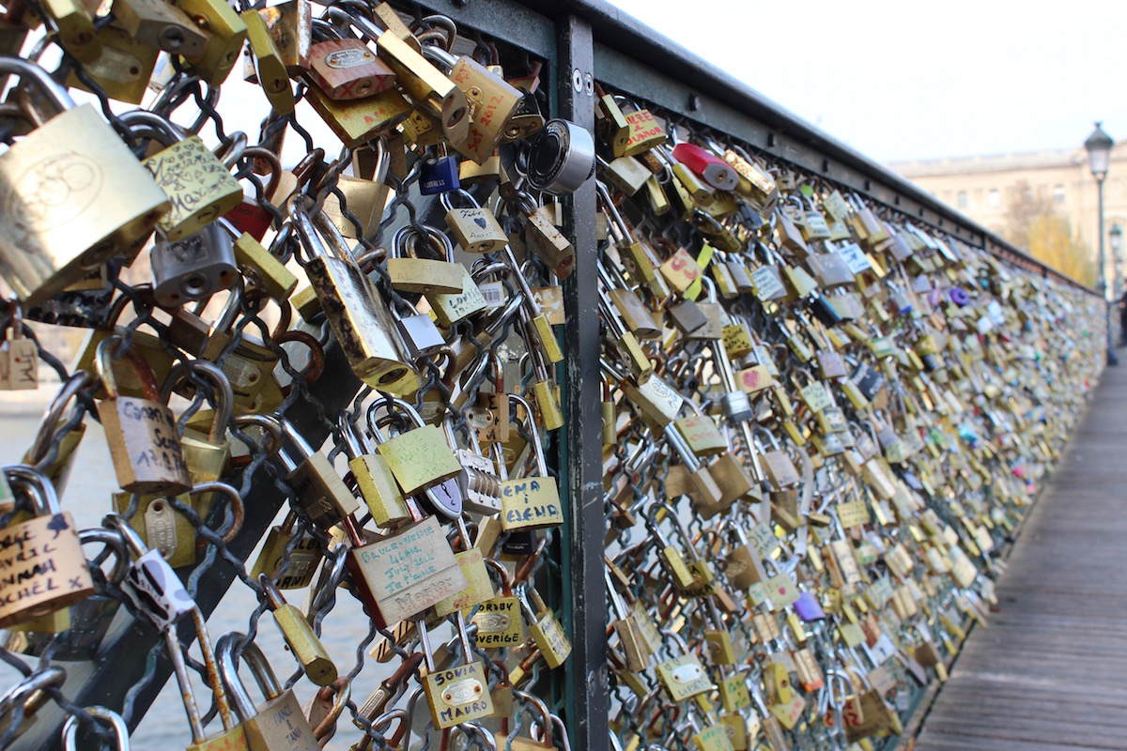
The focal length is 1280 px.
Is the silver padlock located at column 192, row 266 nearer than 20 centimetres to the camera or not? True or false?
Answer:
False.
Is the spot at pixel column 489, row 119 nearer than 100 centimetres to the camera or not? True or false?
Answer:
True.
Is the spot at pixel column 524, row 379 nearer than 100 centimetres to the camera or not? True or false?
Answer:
True.
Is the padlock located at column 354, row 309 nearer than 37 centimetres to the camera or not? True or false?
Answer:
False.
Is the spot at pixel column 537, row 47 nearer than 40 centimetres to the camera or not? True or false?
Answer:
False.
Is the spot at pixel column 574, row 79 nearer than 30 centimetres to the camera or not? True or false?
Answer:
False.
